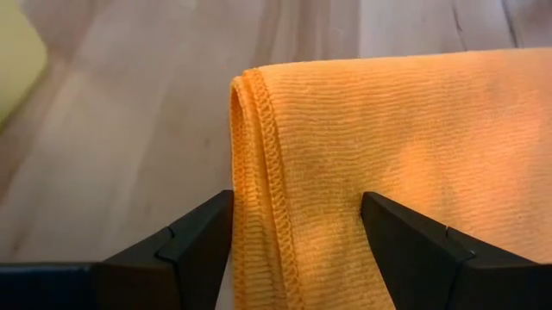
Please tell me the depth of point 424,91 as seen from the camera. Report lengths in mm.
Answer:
Maybe 120 millimetres.
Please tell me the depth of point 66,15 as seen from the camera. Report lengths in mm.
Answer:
Maybe 119 millimetres.
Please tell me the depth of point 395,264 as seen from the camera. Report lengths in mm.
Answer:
Maybe 83 millimetres.
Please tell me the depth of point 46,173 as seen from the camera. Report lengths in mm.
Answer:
Maybe 98 millimetres.
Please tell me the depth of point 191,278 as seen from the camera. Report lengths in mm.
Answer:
Maybe 64 millimetres.
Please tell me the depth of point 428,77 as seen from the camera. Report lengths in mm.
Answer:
Maybe 122 millimetres.
